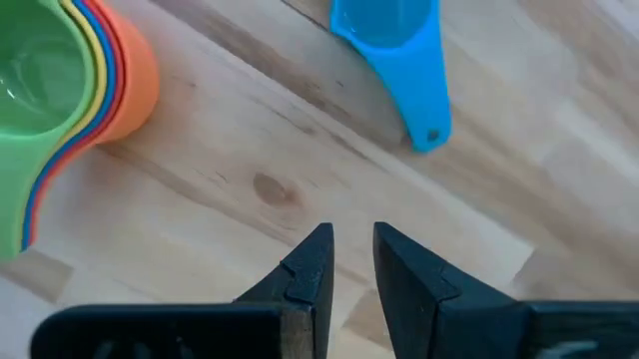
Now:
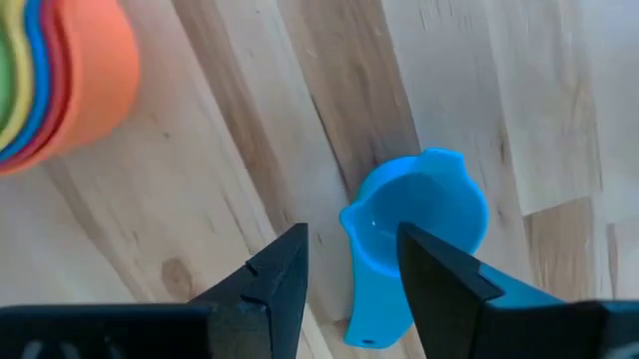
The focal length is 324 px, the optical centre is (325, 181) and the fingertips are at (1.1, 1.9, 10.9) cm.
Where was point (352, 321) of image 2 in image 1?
[411, 131]
